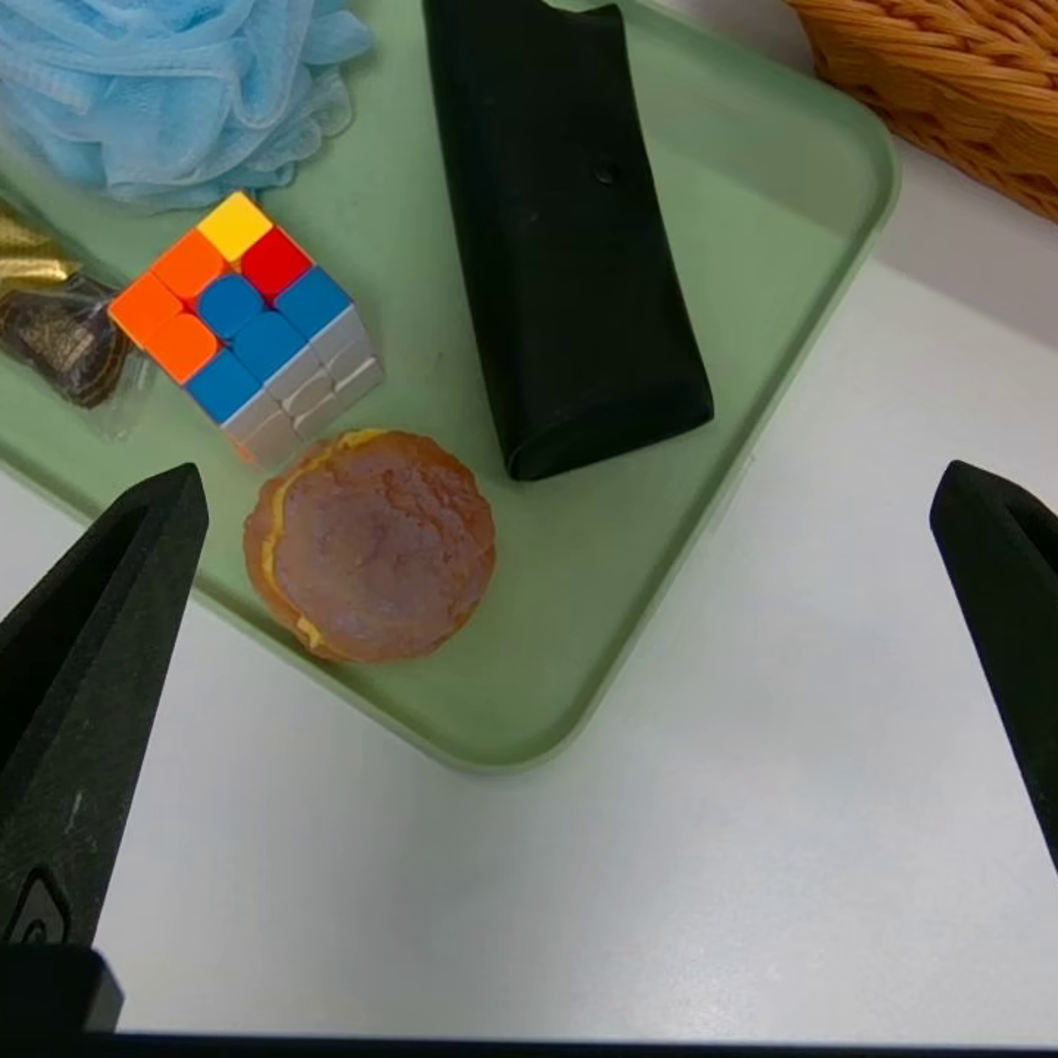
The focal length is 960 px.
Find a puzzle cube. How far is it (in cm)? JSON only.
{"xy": [237, 313], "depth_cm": 28.8}
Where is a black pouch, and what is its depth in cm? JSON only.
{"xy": [597, 379], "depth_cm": 29.7}
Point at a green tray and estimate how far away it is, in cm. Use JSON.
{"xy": [773, 156], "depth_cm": 34.4}
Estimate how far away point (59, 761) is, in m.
0.078
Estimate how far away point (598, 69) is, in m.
0.322
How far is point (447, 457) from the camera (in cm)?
29.0
